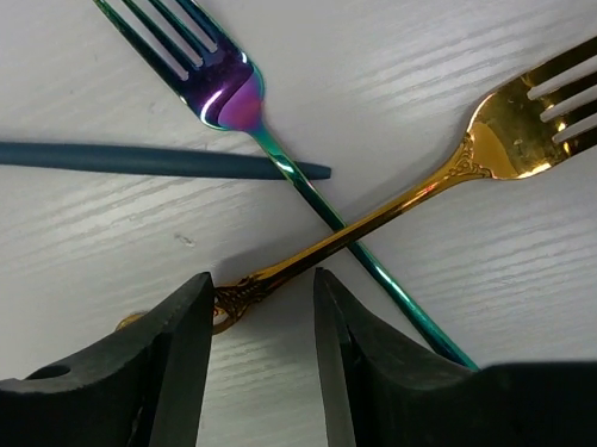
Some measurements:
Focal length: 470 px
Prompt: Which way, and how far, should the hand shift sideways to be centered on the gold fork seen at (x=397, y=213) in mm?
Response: 41 mm right

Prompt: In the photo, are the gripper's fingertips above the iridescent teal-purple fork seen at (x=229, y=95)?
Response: No

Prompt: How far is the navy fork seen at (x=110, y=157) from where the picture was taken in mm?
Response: 153 mm

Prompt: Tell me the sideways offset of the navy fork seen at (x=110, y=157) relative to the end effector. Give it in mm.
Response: 50 mm left

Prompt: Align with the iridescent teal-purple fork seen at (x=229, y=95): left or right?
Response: Left

